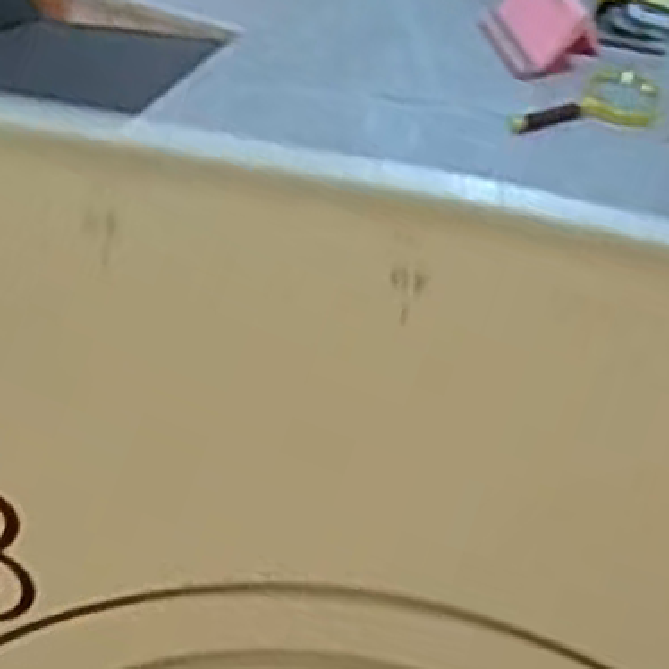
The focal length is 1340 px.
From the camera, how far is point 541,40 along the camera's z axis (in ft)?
3.936

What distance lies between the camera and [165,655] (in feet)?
1.020

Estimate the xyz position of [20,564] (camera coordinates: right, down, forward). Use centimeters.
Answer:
(-6.6, 4.9, 28.8)

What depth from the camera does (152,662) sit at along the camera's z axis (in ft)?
1.025

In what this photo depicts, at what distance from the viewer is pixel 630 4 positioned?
126.5 centimetres

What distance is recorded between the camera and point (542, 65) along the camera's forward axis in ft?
3.903

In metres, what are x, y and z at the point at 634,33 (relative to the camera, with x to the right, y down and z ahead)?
(0.281, -0.283, 1.251)

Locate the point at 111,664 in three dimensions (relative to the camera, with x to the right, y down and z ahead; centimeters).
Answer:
(-5.2, 7.7, 31.5)

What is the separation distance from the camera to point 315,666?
12.29 inches

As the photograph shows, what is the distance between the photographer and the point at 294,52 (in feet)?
3.882

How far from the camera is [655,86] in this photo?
1.194m

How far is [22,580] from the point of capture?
29.3 centimetres
